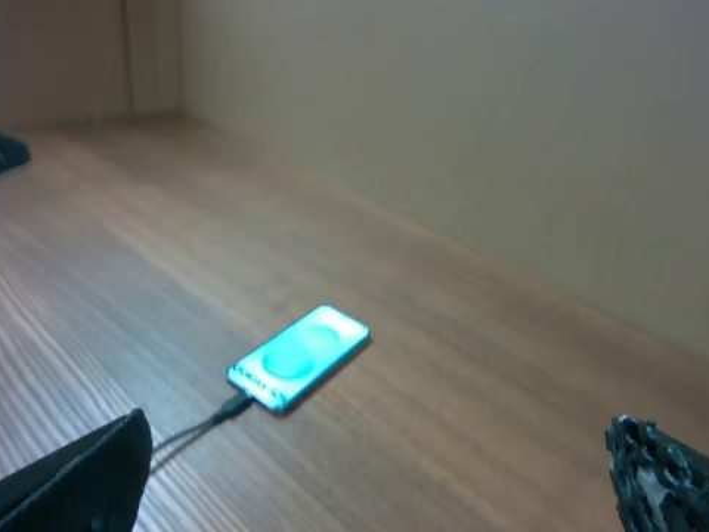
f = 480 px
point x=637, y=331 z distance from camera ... 23.7 in.
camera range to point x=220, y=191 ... 30.0 in.
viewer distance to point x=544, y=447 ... 16.8 in.
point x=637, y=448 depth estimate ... 3.3 in.
